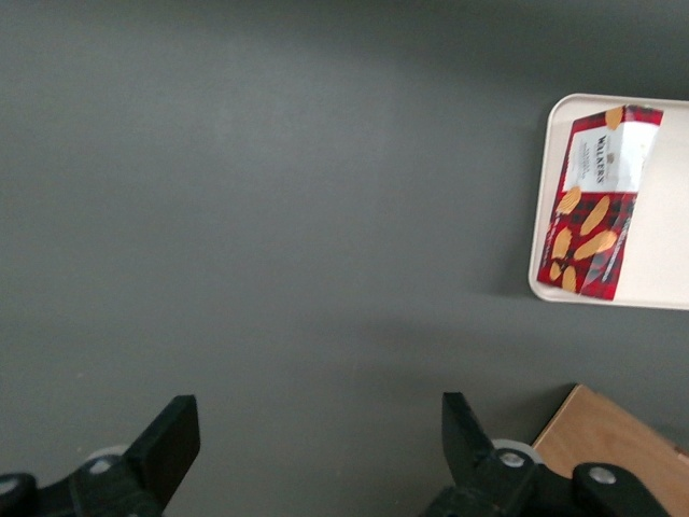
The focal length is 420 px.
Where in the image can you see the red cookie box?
(595, 201)

